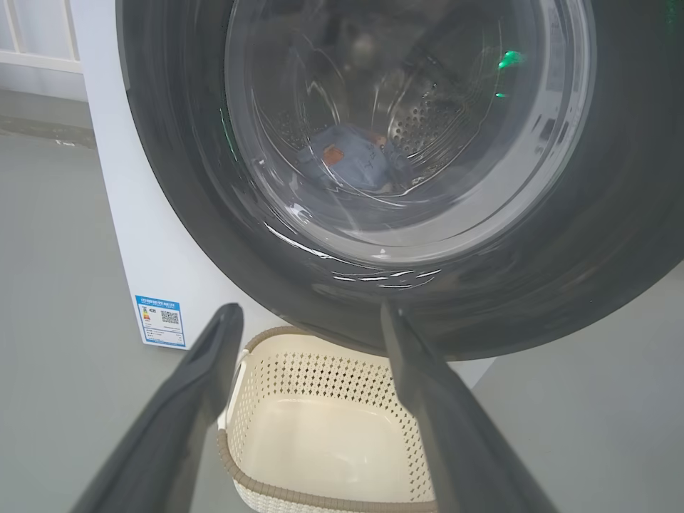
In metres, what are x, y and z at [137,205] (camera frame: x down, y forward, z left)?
(-0.060, 0.396, 0.245)

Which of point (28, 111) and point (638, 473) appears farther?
point (28, 111)

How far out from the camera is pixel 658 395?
0.705 metres

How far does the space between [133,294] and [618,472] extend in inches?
31.47

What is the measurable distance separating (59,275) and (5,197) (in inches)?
12.01

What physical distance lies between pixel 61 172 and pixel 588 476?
4.227 feet

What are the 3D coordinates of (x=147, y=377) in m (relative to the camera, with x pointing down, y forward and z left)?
(0.190, 0.518, 0.304)

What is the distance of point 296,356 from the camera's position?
0.517 m

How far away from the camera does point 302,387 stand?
1.804 ft

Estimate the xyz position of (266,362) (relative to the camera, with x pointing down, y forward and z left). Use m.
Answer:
(0.156, 0.499, 0.110)

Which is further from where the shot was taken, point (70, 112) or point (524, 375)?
point (70, 112)

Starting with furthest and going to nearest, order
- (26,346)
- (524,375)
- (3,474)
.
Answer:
(524,375)
(26,346)
(3,474)

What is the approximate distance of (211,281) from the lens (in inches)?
18.36

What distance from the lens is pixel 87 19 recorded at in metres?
0.289

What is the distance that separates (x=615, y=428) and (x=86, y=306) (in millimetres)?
976

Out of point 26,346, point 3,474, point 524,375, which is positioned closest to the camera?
point 3,474

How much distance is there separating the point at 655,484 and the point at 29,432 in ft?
3.061

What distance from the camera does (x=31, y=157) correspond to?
86.1 centimetres

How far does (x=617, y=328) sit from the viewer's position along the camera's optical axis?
2.814 ft

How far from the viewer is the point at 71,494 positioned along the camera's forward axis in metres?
0.379

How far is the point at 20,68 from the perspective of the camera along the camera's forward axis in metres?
0.876

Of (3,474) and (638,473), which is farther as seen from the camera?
(638,473)

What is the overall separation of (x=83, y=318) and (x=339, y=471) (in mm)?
496
